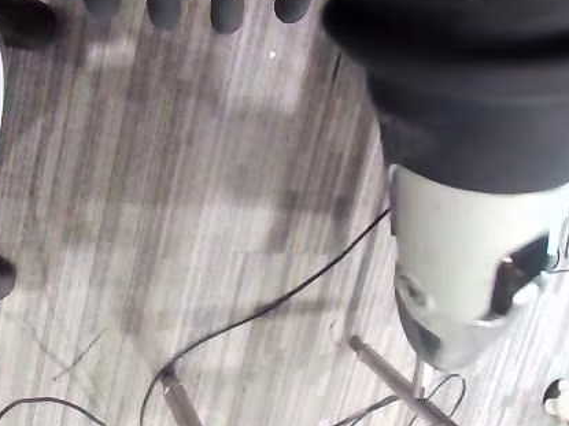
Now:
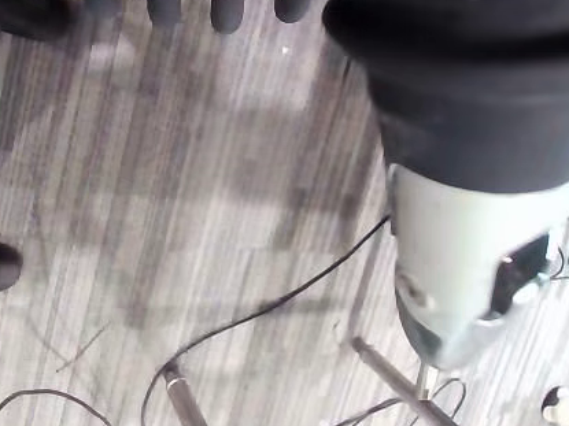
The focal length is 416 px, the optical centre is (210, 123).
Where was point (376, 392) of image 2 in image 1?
[375, 390]
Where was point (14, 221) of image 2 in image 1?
[6, 232]
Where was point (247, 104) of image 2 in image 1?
[237, 109]
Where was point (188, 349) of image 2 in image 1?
[185, 353]
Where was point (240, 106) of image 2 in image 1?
[230, 110]
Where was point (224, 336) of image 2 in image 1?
[220, 338]
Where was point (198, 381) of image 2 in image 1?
[196, 383]
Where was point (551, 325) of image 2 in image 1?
[550, 318]
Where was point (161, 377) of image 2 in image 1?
[158, 382]
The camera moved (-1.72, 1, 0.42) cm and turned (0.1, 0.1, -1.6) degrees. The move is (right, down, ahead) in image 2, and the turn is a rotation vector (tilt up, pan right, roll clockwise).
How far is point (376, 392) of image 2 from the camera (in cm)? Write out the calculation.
Match in image 1: (375, 390)
Lens distortion: small
With the camera's turn undone = (375, 390) rotated by (-0.1, -0.1, 1.6) degrees = (367, 395)
Parallax in x = 367 - 376 = -9 px, too small to triangulate
Depth by eye ≈ 84.8 cm
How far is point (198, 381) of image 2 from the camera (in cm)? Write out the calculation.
Match in image 1: (196, 383)
Lens distortion: small
With the camera's turn undone = (196, 383) rotated by (-0.1, -0.1, 1.6) degrees = (188, 384)
Parallax in x = 188 - 198 = -10 px
Pixels from centre = 188 - 210 = -22 px
Depth = (focal length * move right - pixels from centre * move ahead) / parallax = (416 * (-1.72) - (-22) * 0.42) / (-10) = (-715.52 - (-9.24)) / (-10) = -706.28 / (-10) = 70.6 cm
